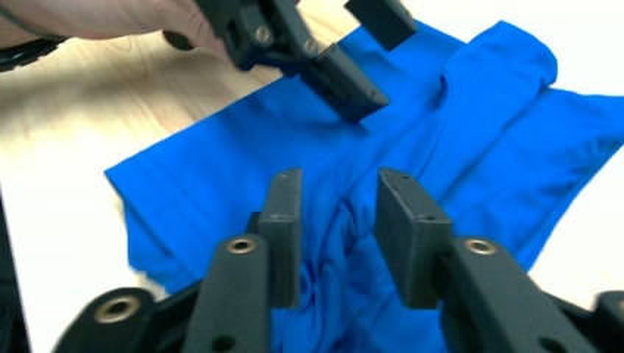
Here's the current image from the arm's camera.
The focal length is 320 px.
**From where this photo was taken, how far away is the surface at 58,108 in meters? Roughly is fine. Leave out the unit.**
0.21

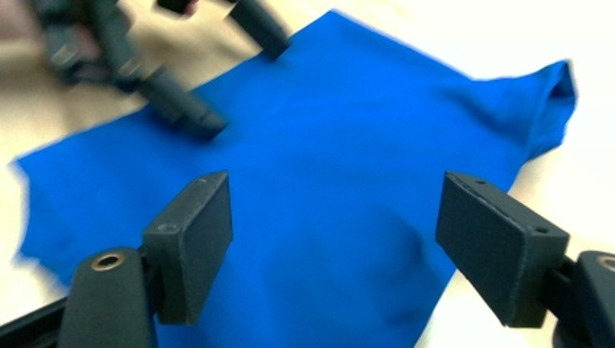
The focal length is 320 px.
**From where this photo was taken, how far away is the surface at 419,131 in meters? Roughly is fine. Leave out the unit.**
0.17

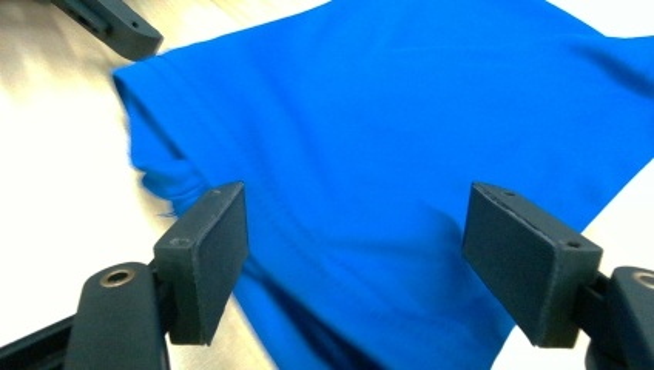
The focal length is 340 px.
**From where this photo was taken, how far away is the surface at 455,68 in meters? Roughly is fine. Leave out the unit.**
0.17

